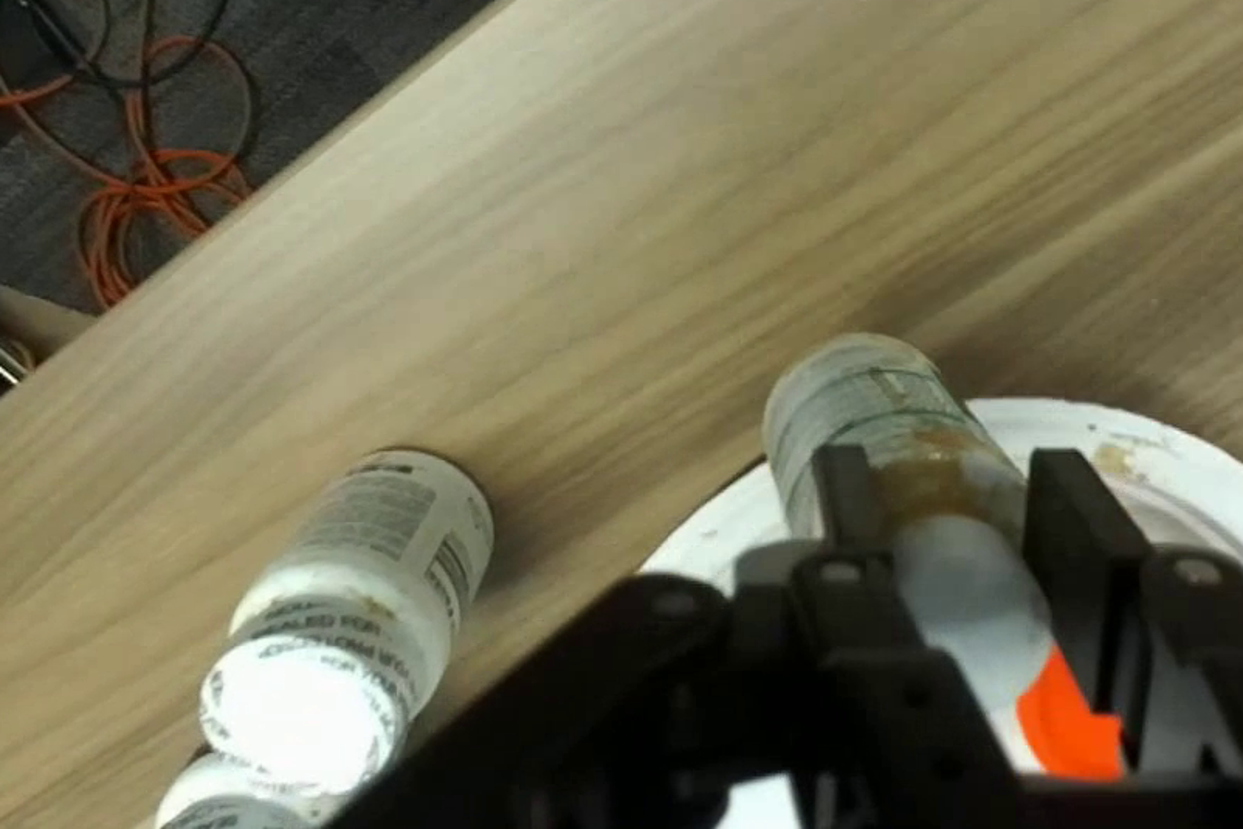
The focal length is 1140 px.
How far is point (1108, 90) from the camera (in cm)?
26.8
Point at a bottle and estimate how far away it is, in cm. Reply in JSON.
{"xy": [346, 619], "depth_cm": 23.3}
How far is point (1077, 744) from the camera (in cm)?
26.6
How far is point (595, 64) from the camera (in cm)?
26.6
